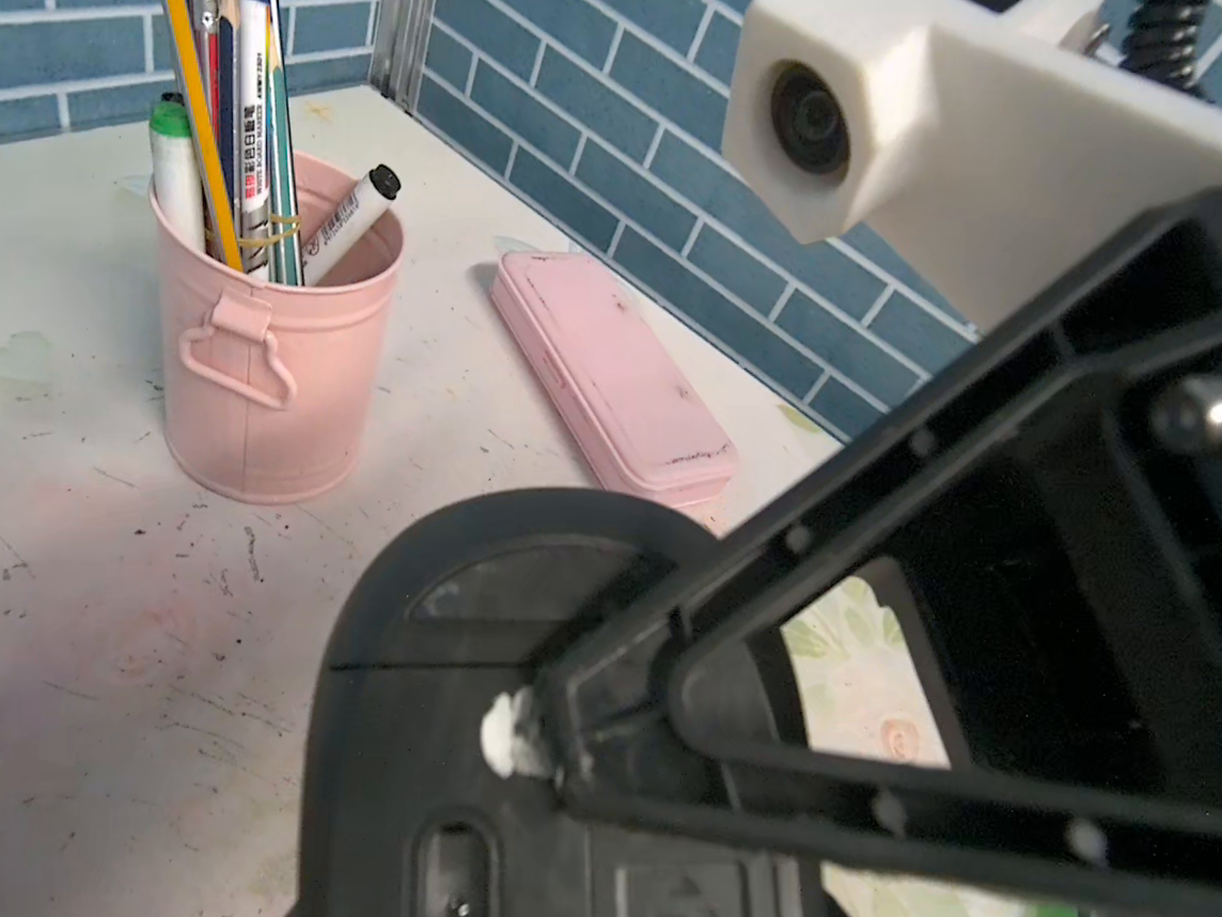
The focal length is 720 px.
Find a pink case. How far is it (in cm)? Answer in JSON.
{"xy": [652, 437], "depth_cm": 41.6}
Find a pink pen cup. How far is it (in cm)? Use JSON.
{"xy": [267, 348], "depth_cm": 26.4}
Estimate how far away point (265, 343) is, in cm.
26.2
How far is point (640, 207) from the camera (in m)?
0.616
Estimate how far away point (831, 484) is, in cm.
7.8
